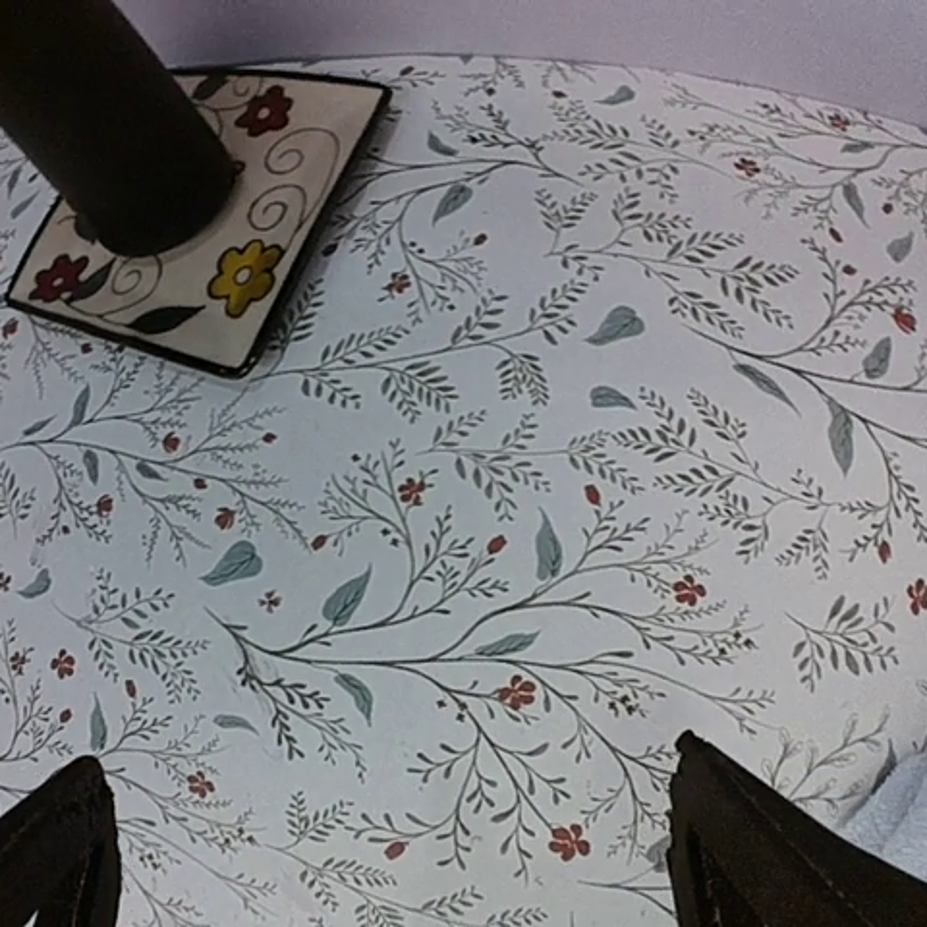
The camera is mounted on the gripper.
Quick one: lateral offset from the jaws to the towel at column 908, row 829? Answer in m. Number only. Count right as positive.
+0.253

Moving forward 0.03 meters along where it's aimed, does the hand stay short of the towel at column 908, row 829? Return a boolean.
True

From the hand camera, give the towel at column 908, row 829's vertical offset from the gripper centerline. Answer in m. Number only. Count down as positive.
+0.166

